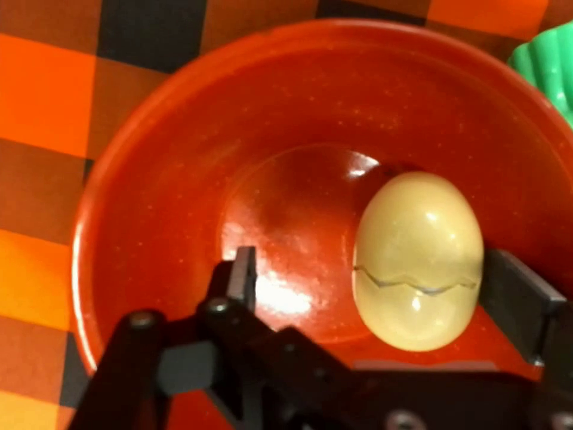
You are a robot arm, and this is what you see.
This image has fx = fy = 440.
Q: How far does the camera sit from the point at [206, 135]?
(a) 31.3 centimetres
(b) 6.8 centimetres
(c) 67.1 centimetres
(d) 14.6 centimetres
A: d
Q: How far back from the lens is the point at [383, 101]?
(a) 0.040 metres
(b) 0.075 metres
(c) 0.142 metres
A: c
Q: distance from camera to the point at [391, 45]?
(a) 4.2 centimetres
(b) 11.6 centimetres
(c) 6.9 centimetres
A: b
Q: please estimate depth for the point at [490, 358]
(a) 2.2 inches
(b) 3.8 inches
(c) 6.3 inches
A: c
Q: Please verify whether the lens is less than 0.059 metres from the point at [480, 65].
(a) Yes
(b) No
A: b
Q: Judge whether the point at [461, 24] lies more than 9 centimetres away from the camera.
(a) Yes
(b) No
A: a
